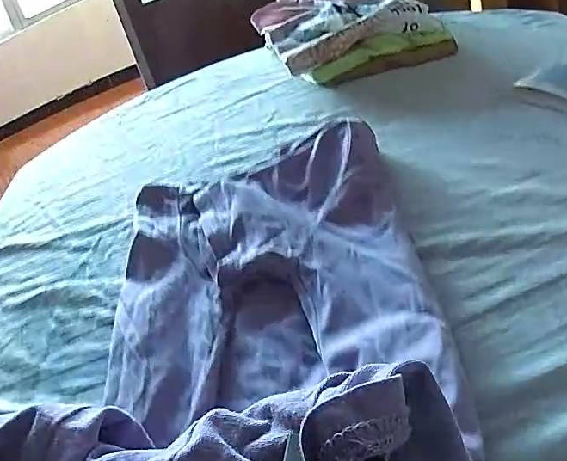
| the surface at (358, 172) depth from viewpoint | 0.407 m |
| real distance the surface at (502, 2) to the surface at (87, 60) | 3.739 m |
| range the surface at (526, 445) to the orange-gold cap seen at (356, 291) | Can't see any orange-gold cap |
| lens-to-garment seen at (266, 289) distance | 0.354 m |
